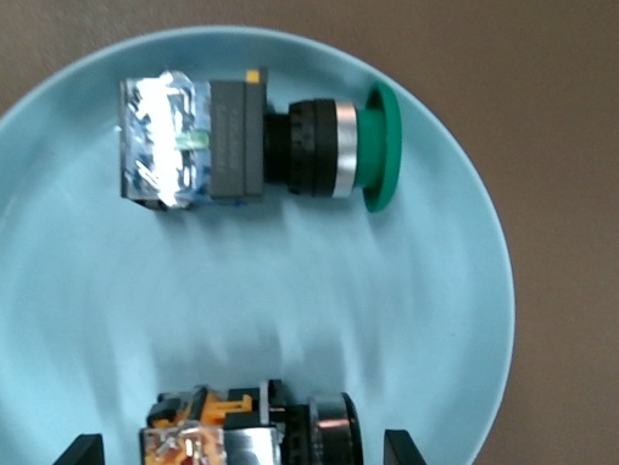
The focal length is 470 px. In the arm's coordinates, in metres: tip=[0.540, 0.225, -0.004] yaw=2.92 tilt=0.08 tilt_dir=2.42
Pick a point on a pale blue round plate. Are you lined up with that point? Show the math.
Pale blue round plate: at (17, 330)
Spot straight below the gripper: (247, 441)
Error right in the picture ≈ -0.077 m
Error up in the picture ≈ 0.042 m
Picture right, in the arm's axes = (cos(yaw), sin(yaw)) = (cos(2.92), sin(2.92)) = (-0.976, 0.220)
Picture up, in the arm's axes = (-sin(yaw), cos(yaw)) = (-0.220, -0.976)
Move = error right × picture right + error up × picture up = -0.077 × (-0.976, 0.220) + 0.042 × (-0.220, -0.976) = (0.066, -0.058) m
Goal = tip + move = (0.540, 0.225) + (0.066, -0.058) = (0.606, 0.167) m
Distance to move = √(0.066² + (-0.058)²) = 0.088 m
Lined up (within 0.02 m)? 0.088 ≥ 0.02, so no
